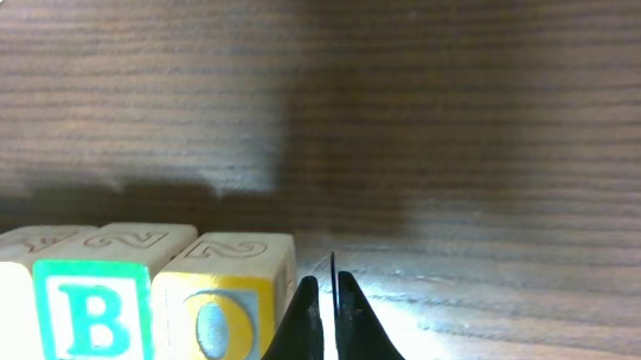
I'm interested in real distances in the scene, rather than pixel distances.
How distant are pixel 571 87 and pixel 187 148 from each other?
0.11 m

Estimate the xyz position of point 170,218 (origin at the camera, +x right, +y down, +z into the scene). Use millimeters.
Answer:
(-47, 12, 119)

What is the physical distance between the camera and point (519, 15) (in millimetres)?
101

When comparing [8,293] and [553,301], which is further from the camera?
[553,301]

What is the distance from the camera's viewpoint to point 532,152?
0.11 meters

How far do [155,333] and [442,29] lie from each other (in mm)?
106

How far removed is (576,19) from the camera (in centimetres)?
10.0

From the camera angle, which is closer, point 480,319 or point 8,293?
point 8,293

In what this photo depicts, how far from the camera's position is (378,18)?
10.4 cm

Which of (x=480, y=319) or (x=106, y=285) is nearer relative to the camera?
(x=106, y=285)

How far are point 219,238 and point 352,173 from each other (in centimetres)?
4.3

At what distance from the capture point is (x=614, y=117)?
10.3cm

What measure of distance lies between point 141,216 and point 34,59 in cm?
5.7

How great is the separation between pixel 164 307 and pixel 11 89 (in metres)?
0.09

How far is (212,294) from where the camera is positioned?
8.8cm

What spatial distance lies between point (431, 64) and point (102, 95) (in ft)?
0.32

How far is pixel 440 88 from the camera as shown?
106mm

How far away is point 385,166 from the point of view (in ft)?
0.36

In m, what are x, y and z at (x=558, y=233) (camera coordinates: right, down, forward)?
(0.068, 0.015, 0.111)

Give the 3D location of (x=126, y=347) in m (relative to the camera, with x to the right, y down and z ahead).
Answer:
(-0.047, 0.041, 0.093)

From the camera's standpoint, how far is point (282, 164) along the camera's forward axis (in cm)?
11.3
